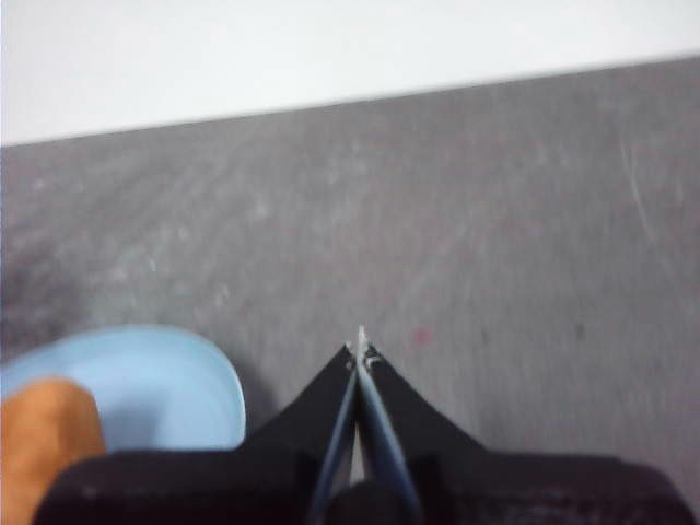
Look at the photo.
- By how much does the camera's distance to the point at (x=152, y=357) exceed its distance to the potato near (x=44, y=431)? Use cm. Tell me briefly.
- 9.7 cm.
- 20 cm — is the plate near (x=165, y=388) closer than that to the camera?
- No.
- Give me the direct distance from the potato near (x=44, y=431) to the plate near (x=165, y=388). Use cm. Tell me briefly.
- Somewhere around 8.7 cm.
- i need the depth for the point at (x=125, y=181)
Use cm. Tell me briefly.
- Close to 60.2 cm.
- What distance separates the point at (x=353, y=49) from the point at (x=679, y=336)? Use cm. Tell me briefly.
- My estimate is 58.8 cm.
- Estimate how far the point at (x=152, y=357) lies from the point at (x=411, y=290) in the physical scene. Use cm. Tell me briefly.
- Estimated: 17.2 cm.
